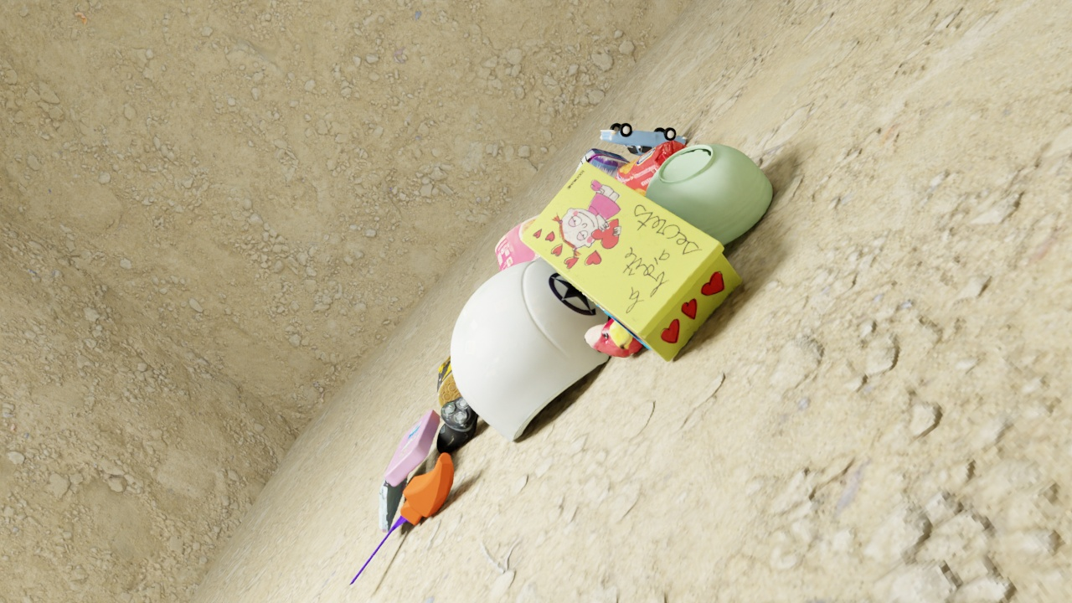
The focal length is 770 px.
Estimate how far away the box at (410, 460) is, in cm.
119.8
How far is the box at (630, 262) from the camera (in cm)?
81.5
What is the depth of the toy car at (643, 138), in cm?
135.8
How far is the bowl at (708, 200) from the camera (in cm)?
88.1
